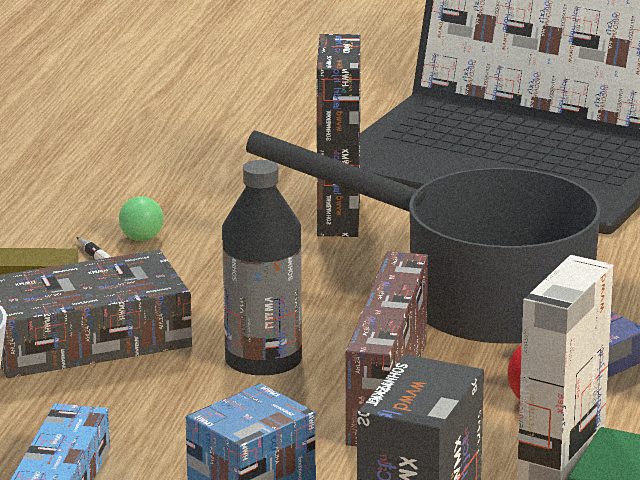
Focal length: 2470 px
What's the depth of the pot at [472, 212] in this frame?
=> 2.3 m
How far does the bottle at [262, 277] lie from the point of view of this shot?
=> 2.1 m
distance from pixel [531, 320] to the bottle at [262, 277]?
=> 0.3 m
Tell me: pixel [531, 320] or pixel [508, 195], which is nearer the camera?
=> pixel [531, 320]
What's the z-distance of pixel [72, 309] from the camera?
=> 2.1 m
